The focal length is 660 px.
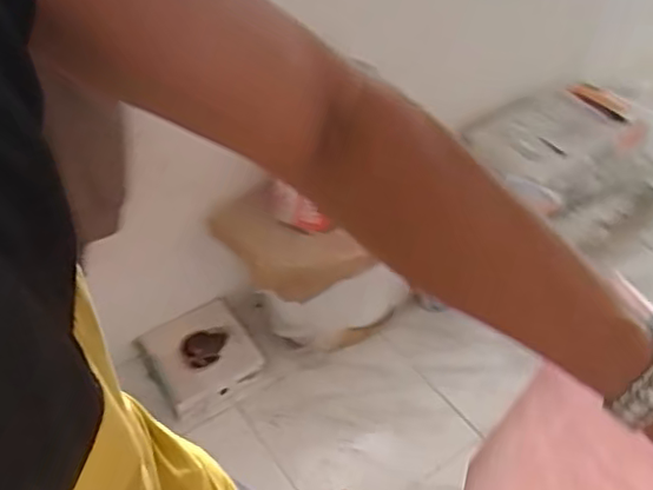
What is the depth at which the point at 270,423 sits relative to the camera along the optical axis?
1518 mm

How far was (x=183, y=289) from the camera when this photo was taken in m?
1.721

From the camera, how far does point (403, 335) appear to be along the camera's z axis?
5.616 feet

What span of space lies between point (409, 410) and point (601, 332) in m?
1.263

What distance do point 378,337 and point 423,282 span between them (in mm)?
1362

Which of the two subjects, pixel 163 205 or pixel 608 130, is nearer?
pixel 163 205

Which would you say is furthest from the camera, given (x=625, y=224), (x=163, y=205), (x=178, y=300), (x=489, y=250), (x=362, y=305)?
(x=625, y=224)

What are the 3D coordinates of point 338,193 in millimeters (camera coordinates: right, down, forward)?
(6, -27, 343)

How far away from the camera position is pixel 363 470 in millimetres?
1440

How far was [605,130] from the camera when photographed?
2.070 m

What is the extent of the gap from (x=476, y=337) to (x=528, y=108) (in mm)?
906

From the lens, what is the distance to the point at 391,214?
1.135 feet

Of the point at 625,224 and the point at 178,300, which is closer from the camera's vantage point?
the point at 178,300

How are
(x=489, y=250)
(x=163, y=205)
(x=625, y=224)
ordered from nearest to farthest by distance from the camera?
(x=489, y=250) < (x=163, y=205) < (x=625, y=224)

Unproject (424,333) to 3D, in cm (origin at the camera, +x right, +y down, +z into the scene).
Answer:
(25.6, 23.2, 171.5)

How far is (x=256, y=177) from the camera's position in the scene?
1.501 m

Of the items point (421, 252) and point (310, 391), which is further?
point (310, 391)

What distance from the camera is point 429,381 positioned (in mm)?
1621

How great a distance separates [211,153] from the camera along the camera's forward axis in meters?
1.264

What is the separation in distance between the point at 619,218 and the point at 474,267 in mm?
1823

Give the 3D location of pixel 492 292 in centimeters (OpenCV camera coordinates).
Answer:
(8.9, 2.6, 35.4)

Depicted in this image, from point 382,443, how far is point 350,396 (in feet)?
0.479
